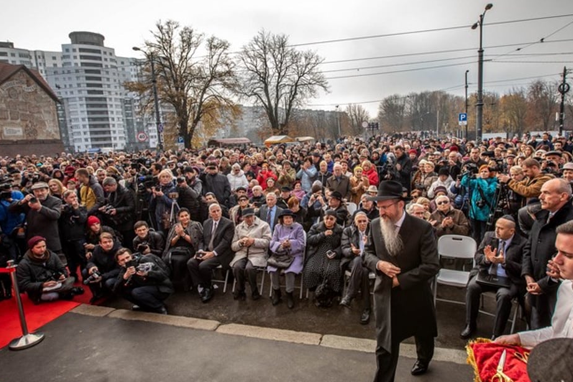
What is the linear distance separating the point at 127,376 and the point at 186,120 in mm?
31960

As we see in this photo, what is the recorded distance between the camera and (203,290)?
20.5ft

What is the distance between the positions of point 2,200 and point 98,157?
518 inches

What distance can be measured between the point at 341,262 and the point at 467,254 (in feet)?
7.04

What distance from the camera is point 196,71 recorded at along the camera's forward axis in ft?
110

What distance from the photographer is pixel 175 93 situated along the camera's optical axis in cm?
3254

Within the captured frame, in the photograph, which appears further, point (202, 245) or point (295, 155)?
point (295, 155)

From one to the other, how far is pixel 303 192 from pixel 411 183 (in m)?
3.72

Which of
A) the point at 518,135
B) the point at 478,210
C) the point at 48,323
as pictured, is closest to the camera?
the point at 48,323

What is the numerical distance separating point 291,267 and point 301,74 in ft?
118

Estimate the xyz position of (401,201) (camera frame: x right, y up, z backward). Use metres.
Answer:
(1.20, -0.10, -3.37)

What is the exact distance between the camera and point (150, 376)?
13.8 ft

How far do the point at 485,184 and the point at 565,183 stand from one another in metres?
3.28

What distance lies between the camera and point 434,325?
3558 millimetres

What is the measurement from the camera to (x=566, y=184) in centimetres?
357

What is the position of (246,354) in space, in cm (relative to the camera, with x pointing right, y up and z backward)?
(-52, -217, -447)

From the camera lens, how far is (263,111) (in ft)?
146

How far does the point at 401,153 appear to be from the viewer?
10.1 m

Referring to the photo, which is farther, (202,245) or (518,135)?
(518,135)

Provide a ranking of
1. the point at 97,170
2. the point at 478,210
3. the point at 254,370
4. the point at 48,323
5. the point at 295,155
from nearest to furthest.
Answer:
the point at 254,370 → the point at 48,323 → the point at 478,210 → the point at 97,170 → the point at 295,155

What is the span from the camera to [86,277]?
21.7ft

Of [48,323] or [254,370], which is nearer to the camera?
[254,370]

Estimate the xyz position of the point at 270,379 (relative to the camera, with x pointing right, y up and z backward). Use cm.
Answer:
(-18, -221, -395)
